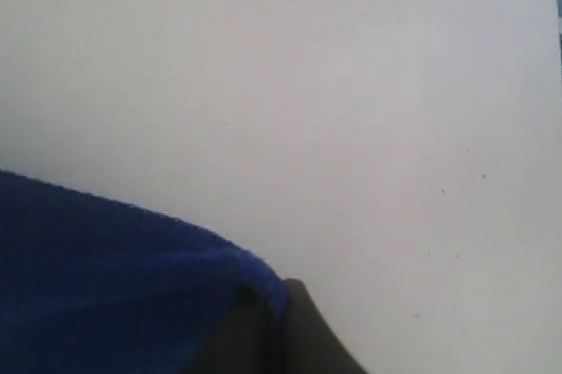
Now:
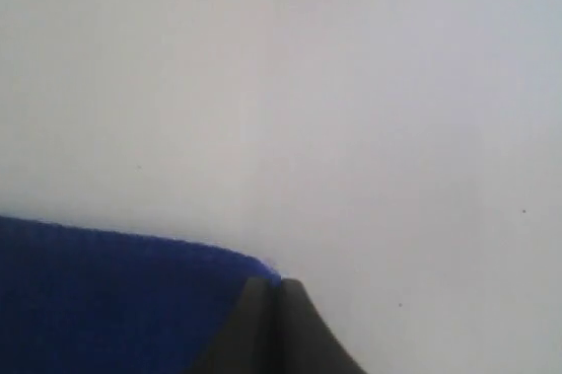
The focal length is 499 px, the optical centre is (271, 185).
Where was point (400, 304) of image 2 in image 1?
[372, 24]
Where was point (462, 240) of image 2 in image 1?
[407, 2]
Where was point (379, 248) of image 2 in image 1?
[363, 0]
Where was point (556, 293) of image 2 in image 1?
[460, 31]
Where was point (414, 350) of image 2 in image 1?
[378, 42]
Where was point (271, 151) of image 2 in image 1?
out of view
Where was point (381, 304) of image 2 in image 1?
[363, 22]
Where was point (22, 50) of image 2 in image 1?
out of view
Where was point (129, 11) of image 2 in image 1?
out of view
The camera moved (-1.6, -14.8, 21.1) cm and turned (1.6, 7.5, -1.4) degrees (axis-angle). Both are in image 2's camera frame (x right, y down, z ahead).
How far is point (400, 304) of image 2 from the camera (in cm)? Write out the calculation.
In image 1: (372, 24)
Lens distortion: small
Without the rotation = (372, 24) rotated by (-1.6, -7.5, 1.4) degrees = (308, 44)
Disparity in y = 44 - 304 = -260 px
Pixels from centre = 44 - 185 = -141 px
Depth = (focal length × move down - pixels from centre × move ahead) / disparity = (499 × (-14.8) - (-141) × 21.1) / (-260) = (-7385.2 - (-2975.1)) / (-260) = -4410.1 / (-260) = 17.0 cm
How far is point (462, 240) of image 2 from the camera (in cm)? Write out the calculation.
In image 1: (407, 2)
Lens distortion: small
Without the rotation = (407, 2) rotated by (-1.6, -7.5, 1.4) degrees = (342, 25)
Disparity in y = 25 - 240 = -215 px
Pixels from centre = 25 - 185 = -160 px
Depth = (focal length × move down - pixels from centre × move ahead) / disparity = (499 × (-14.8) - (-160) × 21.1) / (-215) = (-7385.2 - (-3376)) / (-215) = -4009.2 / (-215) = 18.6 cm
